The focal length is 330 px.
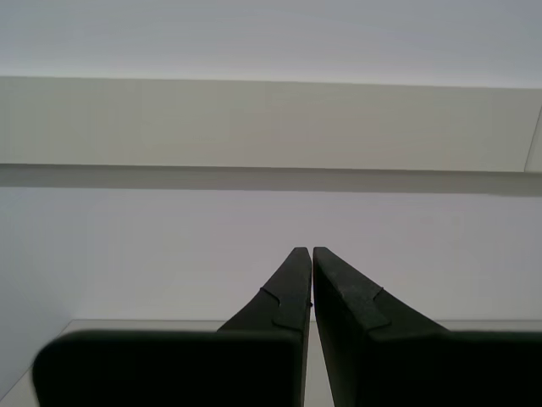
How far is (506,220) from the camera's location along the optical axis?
55.1cm

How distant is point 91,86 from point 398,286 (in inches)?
22.17

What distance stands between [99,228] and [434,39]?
562 millimetres

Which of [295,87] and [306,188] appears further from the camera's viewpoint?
[306,188]

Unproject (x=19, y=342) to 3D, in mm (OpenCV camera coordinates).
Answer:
(-450, 242, 576)

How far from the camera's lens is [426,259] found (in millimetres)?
572

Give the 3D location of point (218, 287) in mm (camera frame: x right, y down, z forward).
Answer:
(-104, 145, 583)

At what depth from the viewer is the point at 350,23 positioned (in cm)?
42.9

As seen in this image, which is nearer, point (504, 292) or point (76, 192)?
point (76, 192)

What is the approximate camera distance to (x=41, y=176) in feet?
1.605

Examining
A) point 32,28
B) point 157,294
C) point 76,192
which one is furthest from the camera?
point 157,294

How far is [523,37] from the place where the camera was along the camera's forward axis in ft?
1.465

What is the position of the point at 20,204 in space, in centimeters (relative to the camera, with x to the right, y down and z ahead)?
(-39.2, 0.1, 50.5)

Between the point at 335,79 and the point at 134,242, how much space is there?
398 mm

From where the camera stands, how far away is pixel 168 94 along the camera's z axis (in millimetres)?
427

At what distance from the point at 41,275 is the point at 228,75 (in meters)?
0.451

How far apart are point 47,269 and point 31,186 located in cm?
14.5

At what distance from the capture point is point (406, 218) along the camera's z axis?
542mm

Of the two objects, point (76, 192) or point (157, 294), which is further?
point (157, 294)

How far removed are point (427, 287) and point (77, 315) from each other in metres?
0.625

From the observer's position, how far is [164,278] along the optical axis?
56.9cm

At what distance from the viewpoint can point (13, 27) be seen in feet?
1.359

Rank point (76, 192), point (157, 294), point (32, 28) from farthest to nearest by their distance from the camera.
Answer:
1. point (157, 294)
2. point (76, 192)
3. point (32, 28)
